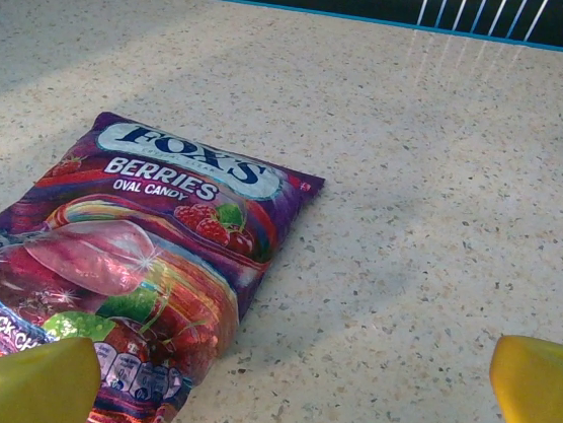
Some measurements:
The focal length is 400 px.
Guess how far the surface at 481,97 is from the lens.
=> 302 millimeters
Need the farther of the surface at 222,292 and the surface at 530,257 from the camera.
=> the surface at 530,257
Please identify which of the surface at 175,257 and the surface at 556,44 is nearest the camera.
=> the surface at 175,257
If I'm looking through this camera, how far away is the surface at 417,72?
=> 322 millimeters
Along the viewing direction, how far away is the surface at 447,37?
=> 369 millimeters
